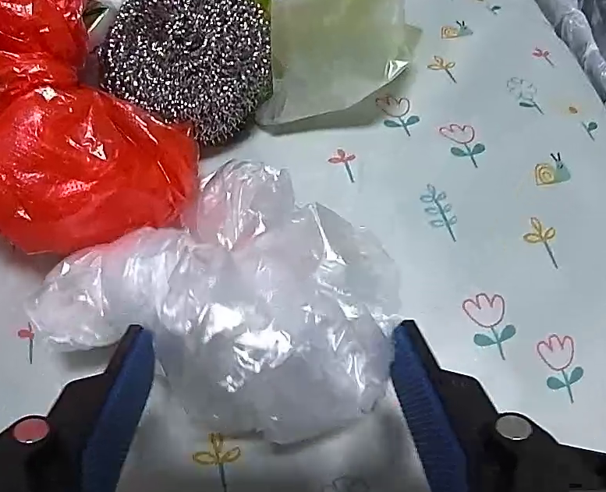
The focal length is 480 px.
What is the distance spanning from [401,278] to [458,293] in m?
0.02

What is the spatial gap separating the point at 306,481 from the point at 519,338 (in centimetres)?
8.2

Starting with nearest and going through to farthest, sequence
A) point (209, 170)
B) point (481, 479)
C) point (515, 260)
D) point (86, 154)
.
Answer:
point (481, 479), point (86, 154), point (515, 260), point (209, 170)

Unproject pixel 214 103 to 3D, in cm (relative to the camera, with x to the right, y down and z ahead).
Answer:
(-3.2, -5.1, 16.8)

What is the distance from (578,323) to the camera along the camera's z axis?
0.15 metres

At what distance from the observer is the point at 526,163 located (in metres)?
0.18

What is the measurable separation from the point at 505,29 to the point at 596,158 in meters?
0.09

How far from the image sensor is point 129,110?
0.488 feet

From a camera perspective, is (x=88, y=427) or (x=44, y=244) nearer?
(x=88, y=427)

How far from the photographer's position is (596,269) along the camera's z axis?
6.30 inches

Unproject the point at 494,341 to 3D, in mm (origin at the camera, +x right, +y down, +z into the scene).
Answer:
(63, 32, 149)

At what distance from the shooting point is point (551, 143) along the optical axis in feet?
0.62

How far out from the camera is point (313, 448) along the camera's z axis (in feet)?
0.45

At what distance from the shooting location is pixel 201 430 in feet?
0.46

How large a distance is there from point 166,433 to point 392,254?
9.5 centimetres

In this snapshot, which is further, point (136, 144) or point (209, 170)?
point (209, 170)

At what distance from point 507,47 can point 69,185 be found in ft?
0.71

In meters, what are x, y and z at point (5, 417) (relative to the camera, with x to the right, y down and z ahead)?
(-0.102, 0.062, 0.138)

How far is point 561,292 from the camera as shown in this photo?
15.6cm

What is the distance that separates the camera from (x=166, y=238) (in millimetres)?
133

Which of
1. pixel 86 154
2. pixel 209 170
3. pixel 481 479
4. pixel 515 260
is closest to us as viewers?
pixel 481 479

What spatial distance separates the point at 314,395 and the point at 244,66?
0.12 meters

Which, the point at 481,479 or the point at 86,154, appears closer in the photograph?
the point at 481,479
